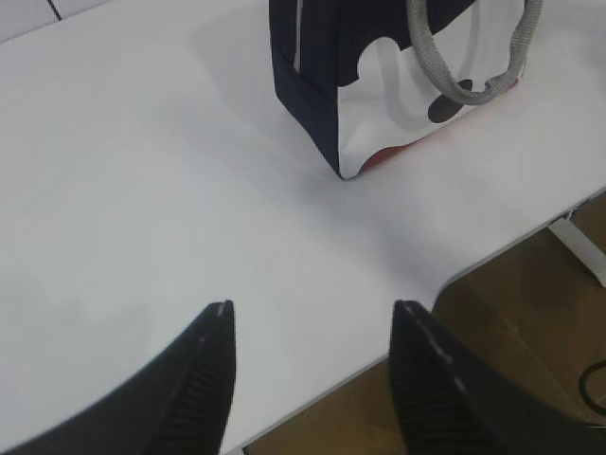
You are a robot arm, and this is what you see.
- point (x=63, y=263)-to-point (x=248, y=65) depth gap: 129 millimeters
- point (x=285, y=63)-to-point (x=585, y=267) depth gap: 657 millimeters
- camera distance difference point (x=47, y=309) vs point (x=191, y=350): 309 millimeters
- point (x=499, y=158) z-depth: 459 millimeters
- range point (x=191, y=350) to point (x=499, y=158): 428 millimeters
